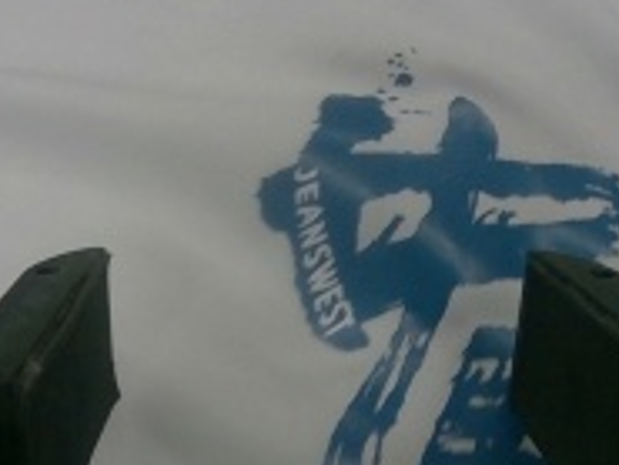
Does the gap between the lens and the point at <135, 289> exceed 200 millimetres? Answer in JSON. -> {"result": false}
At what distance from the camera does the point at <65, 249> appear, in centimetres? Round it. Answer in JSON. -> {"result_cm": 13}
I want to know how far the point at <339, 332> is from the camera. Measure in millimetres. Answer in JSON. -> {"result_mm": 126}
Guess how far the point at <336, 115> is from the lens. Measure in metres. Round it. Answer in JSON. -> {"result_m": 0.15}
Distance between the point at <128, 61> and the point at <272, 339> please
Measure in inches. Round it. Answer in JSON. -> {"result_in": 3}
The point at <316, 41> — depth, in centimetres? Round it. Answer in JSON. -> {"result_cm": 16}
